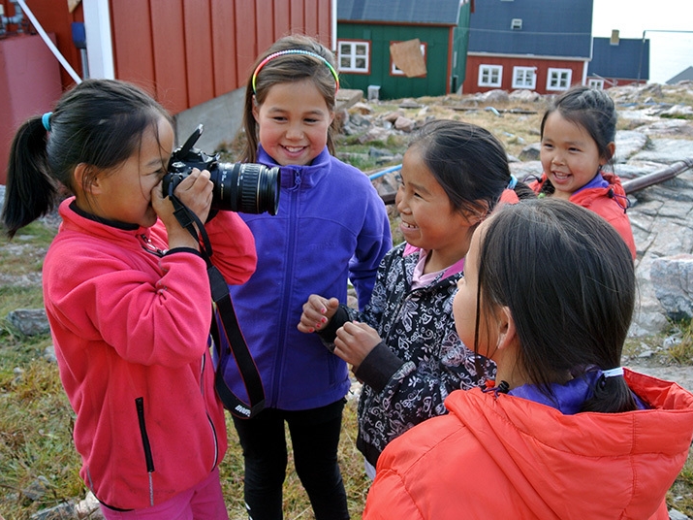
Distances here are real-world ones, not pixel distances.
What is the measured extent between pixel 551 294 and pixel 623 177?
21.6 ft

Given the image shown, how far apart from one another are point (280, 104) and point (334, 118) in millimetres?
375

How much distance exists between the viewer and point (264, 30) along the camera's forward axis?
8.73 m

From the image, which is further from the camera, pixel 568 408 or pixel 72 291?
pixel 72 291

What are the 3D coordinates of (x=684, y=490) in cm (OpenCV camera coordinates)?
(134, 91, 246)

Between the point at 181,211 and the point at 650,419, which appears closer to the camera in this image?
the point at 650,419

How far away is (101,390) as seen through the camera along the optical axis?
5.20 feet

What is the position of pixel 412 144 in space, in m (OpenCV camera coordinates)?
(0.19, -0.34, 1.84)

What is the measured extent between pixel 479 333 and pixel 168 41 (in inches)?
241

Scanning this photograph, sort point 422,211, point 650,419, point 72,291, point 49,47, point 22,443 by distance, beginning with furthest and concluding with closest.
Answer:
point 49,47 → point 22,443 → point 422,211 → point 72,291 → point 650,419

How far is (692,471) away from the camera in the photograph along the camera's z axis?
98.9 inches

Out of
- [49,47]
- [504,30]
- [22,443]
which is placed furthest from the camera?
[504,30]

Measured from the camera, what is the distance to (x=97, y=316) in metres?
1.46

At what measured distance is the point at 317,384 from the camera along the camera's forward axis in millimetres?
2072

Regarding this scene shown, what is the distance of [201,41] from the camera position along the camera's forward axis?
709 cm

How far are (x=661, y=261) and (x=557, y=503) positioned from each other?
3425mm

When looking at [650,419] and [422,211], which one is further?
[422,211]

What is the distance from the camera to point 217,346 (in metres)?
2.03

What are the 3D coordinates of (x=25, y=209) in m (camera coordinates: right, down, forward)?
(-0.86, -0.14, 1.68)

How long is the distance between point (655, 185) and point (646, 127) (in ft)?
15.2

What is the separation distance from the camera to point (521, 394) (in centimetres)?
114

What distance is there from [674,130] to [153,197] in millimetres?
10559

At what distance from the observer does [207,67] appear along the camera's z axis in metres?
7.40
